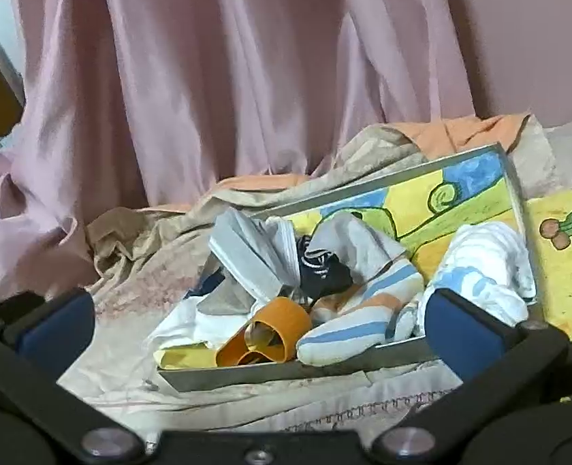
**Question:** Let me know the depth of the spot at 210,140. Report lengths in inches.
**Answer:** 31 in.

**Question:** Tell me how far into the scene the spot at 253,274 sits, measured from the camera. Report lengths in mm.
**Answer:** 508 mm.

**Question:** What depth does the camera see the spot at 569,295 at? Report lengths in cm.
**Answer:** 39 cm.

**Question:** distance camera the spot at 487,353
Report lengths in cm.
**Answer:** 10 cm.

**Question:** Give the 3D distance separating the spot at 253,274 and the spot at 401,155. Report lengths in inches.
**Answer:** 12 in.

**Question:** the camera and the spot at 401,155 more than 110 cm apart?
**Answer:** Nope.

